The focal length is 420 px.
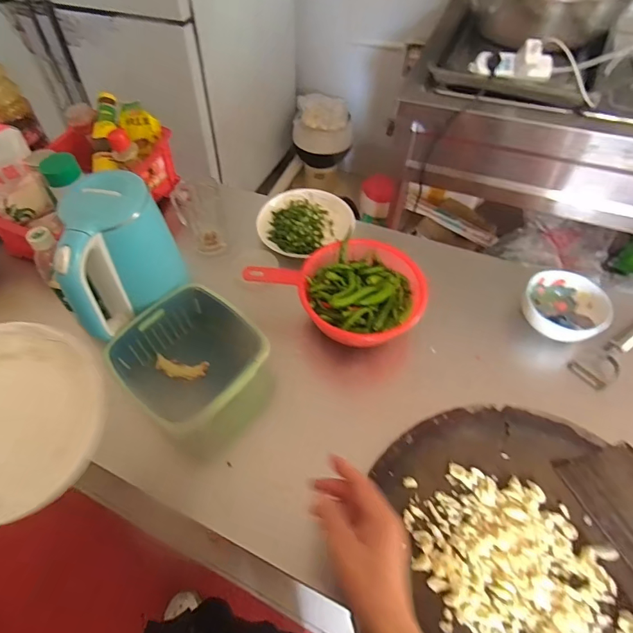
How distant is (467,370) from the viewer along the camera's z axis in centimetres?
67.3

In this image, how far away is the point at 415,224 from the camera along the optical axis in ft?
5.285

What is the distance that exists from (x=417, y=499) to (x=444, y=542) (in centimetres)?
4.9

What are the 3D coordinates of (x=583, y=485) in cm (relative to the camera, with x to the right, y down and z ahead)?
(30.8, 19.6, 54.4)

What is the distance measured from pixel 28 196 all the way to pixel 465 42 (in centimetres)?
120.6

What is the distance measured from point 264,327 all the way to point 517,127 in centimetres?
143.7

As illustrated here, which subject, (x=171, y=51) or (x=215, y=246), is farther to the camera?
(x=171, y=51)

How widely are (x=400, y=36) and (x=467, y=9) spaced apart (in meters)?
0.495

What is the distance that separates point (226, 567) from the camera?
1.029 metres

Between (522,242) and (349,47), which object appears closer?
(522,242)

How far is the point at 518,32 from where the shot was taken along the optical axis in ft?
3.694

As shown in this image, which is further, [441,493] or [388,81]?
[388,81]

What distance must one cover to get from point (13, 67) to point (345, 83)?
1284 mm

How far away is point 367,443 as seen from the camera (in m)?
0.686

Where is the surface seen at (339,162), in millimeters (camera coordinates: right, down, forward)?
(92, -695, 1906)

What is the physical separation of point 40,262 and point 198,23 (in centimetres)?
91.8

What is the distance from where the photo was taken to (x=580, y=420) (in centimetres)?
69.3

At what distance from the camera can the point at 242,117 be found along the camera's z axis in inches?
60.26

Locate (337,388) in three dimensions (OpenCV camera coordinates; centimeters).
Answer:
(2.9, 11.5, 69.7)

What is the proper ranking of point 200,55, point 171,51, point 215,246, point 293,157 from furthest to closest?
point 293,157 → point 171,51 → point 200,55 → point 215,246

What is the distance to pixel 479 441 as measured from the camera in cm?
57.2

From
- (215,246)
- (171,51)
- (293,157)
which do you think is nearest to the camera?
(215,246)

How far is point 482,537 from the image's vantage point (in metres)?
0.506
